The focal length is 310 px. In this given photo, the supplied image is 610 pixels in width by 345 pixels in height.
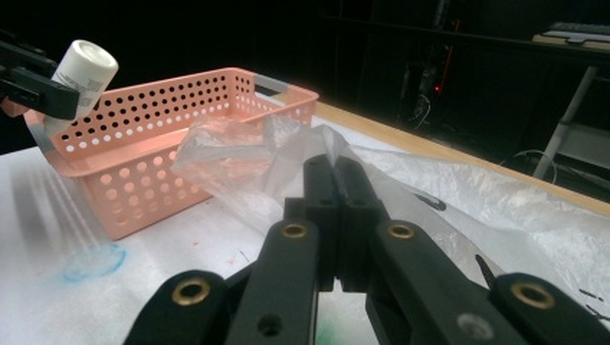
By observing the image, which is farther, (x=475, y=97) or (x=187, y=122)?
(x=475, y=97)

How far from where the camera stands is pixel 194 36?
41.56 inches

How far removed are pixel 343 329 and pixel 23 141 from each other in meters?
0.904

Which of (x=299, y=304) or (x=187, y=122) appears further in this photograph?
(x=187, y=122)

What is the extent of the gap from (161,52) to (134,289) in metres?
0.927

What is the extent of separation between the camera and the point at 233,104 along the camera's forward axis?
55.0 cm

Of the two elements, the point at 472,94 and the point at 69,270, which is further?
the point at 472,94

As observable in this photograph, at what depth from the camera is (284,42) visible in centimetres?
138.9

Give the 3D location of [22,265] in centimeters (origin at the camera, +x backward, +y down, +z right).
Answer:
(-27.0, 8.1, -24.5)

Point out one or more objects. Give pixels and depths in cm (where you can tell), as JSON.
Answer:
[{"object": "basket", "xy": [164, 121], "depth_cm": 47.7}, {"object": "clear plastic bag", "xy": [232, 153]}, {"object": "white bottle", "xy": [85, 69], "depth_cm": 21.9}]

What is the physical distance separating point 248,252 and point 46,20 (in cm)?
86.6

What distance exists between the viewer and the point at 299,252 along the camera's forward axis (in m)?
0.065

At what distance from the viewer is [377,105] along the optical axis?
1.579m

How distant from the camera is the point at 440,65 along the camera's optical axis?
1.878 meters

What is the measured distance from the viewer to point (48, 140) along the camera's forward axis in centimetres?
28.8

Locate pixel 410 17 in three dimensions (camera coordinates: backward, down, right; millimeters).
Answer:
(-1485, -738, 507)

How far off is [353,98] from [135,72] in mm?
927

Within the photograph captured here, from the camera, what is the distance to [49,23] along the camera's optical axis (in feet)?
2.495
